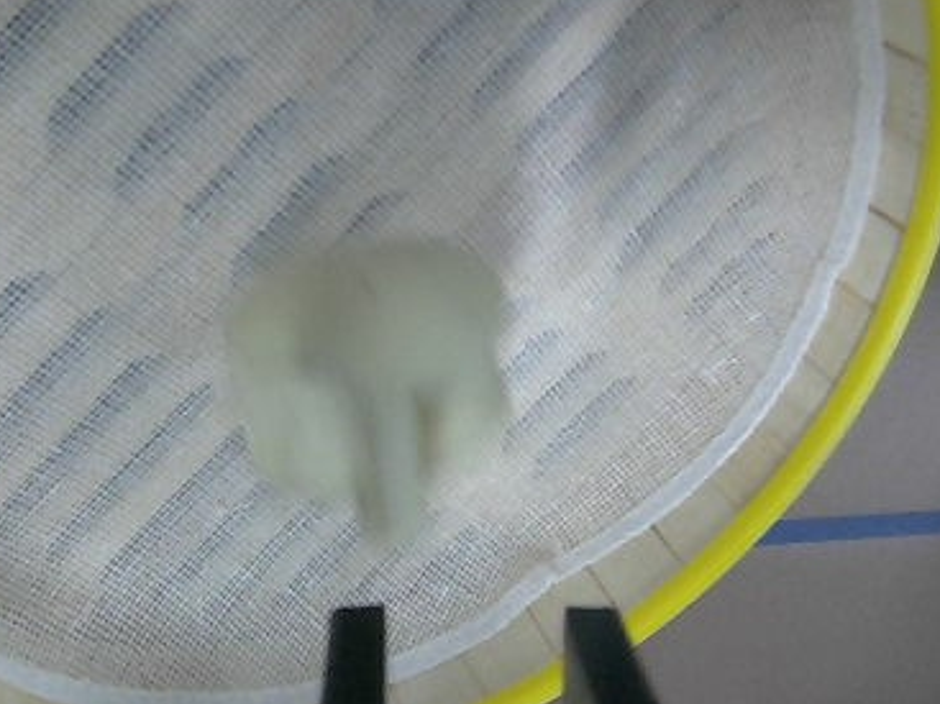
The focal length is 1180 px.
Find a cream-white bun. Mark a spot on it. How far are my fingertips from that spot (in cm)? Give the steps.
Where the fingertips would meet: pixel (475, 682), depth ≈ 16.0 cm
Cream-white bun: pixel (375, 372), depth ≈ 22.0 cm
Ahead = object depth - fingertip depth = 22.0 - 16.0 = 6.0 cm
Right of the fingertips ≈ -1.4 cm
Down from the fingertips ≈ -3.6 cm
Distance = √(ahead² + right² + down²) = √(6.0² + (-1.4)² + (-3.6)²) = 7.1 cm
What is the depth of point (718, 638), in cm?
38.4
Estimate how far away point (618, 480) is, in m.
0.270
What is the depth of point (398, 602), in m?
0.265
